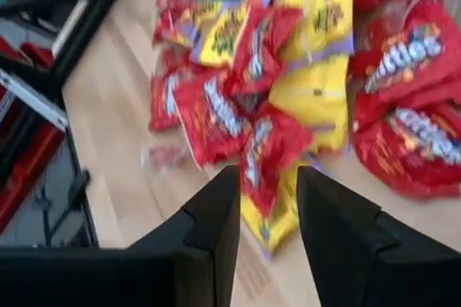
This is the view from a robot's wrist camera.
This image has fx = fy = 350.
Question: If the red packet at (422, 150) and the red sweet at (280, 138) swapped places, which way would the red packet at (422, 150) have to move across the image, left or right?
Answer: Left.

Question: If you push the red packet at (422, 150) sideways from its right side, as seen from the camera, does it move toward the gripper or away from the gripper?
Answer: Toward the gripper.

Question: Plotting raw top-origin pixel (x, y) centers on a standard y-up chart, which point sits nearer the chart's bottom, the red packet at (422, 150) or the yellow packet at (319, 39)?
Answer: The yellow packet.

